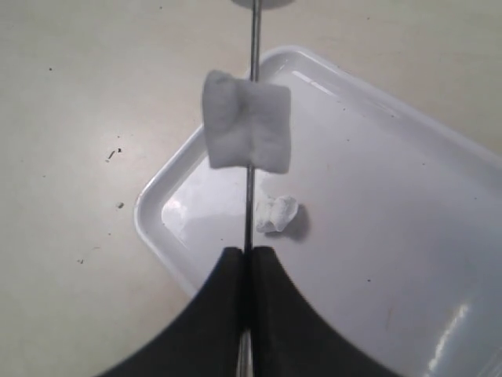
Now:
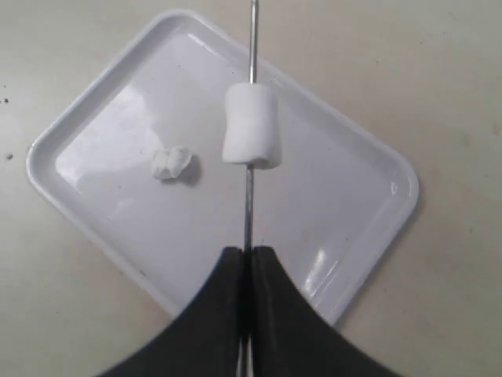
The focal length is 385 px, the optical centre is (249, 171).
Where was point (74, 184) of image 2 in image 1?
[177, 235]
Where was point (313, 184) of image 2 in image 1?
[453, 245]
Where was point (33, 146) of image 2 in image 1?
[141, 195]
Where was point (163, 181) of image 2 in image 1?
[267, 234]
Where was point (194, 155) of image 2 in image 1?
[300, 206]
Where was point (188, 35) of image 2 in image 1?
[293, 73]
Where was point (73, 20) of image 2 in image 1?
[181, 68]
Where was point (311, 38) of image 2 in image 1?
[441, 63]
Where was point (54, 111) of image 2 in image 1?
[161, 159]
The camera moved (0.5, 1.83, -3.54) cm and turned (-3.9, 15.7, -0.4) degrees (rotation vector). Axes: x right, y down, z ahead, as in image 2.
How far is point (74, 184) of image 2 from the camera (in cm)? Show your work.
Same point in image 1: (177, 235)
Lens distortion: small
Without the rotation = (177, 235) rotated by (3.9, -15.7, 0.4) degrees = (60, 212)
Parallax in y = 212 - 184 = 28 px
Pixels from centre = 212 - 171 = 41 px
Depth = (focal length * move down - pixels from centre * move ahead) / parallax = (385 * 1.83 - 41 * (-3.54)) / 28 = (704.55 - (-145.14)) / 28 = 849.69 / 28 = 30.3 cm
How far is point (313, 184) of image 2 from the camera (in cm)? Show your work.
Same point in image 1: (453, 245)
Lens distortion: small
Without the rotation = (453, 245) rotated by (3.9, -15.7, 0.4) degrees = (331, 213)
Parallax in y = 213 - 184 = 29 px
Pixels from centre = 213 - 171 = 42 px
Depth = (focal length * move down - pixels from centre * move ahead) / parallax = (385 * 1.83 - 42 * (-3.54)) / 29 = (704.55 - (-148.68)) / 29 = 853.23 / 29 = 29.4 cm
